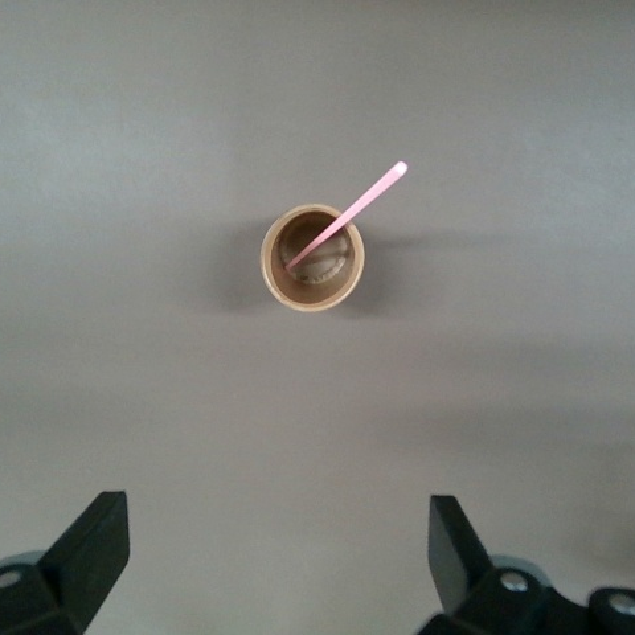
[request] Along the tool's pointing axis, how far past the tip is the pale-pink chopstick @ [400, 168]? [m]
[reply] About 0.174 m
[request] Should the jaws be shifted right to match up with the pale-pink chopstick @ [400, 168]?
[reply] Yes
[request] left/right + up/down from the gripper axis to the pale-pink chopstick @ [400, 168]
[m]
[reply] 0.065 m to the right, 0.135 m up
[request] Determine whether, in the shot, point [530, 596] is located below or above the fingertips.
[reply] Below
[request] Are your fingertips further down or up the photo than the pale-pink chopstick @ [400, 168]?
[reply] Down
